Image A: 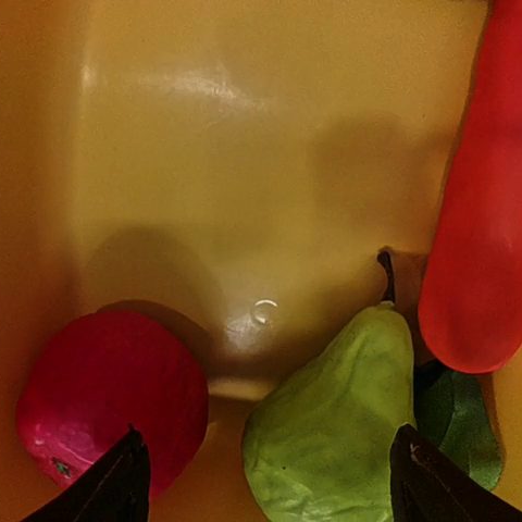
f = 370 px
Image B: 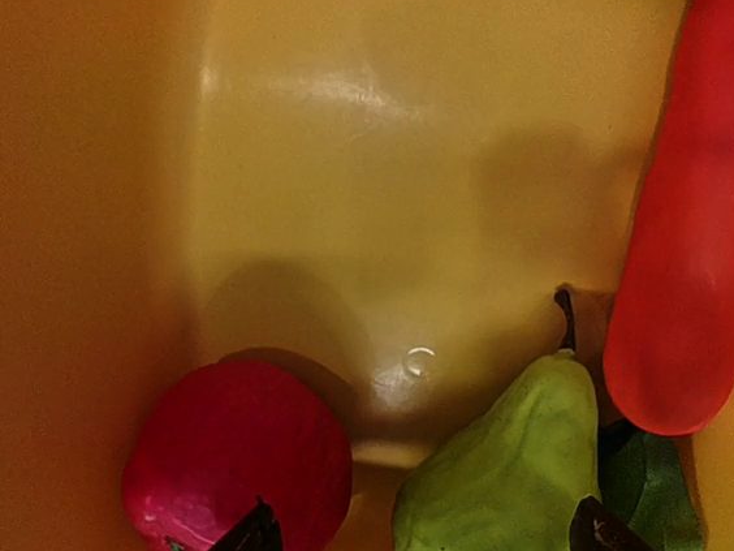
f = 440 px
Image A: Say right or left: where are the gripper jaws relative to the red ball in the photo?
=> right
